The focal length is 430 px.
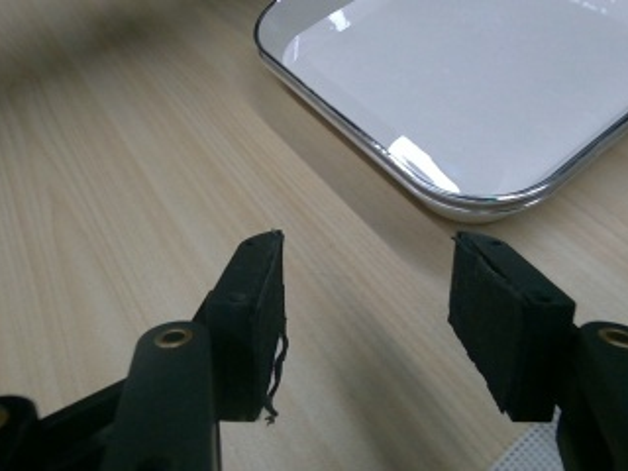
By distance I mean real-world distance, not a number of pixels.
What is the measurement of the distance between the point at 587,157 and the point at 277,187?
0.109 metres

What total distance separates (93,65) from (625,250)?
0.272m

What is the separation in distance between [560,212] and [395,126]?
0.230 feet

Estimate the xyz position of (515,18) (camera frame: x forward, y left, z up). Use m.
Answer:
(0.191, -0.092, 0.099)

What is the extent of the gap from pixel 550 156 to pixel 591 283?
0.049 meters

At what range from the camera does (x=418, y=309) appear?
0.138 metres

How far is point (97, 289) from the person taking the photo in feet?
0.544

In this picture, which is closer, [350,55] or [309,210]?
[309,210]

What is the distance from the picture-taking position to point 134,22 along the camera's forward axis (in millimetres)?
261

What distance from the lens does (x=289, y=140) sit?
0.612 ft

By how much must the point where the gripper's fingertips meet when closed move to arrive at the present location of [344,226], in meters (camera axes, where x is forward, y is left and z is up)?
(0.047, 0.002, 0.012)

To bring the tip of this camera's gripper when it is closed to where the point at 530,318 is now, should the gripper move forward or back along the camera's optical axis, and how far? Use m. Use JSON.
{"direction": "back", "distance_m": 0.053}

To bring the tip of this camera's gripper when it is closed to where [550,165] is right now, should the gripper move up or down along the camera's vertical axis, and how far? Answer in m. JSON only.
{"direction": "up", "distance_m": 0.034}

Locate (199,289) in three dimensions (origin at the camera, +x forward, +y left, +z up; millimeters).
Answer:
(157, 42, -20)

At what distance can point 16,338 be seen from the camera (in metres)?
0.161

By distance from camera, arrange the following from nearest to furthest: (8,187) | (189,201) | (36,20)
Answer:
(189,201) < (8,187) < (36,20)

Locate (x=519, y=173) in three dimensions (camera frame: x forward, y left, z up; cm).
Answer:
(15.1, -7.4, 2.2)

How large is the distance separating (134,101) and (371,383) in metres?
0.183

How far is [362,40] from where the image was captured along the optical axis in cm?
20.2

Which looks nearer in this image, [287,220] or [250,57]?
[287,220]

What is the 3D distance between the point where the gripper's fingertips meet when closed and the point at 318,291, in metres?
0.040

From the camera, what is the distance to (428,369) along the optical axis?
12.8cm

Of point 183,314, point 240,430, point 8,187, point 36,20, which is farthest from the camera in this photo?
point 36,20

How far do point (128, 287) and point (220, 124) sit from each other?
3.32 inches

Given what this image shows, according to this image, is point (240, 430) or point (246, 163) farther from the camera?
point (246, 163)

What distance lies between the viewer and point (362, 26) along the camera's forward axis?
8.12 inches

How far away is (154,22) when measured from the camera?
25.6cm
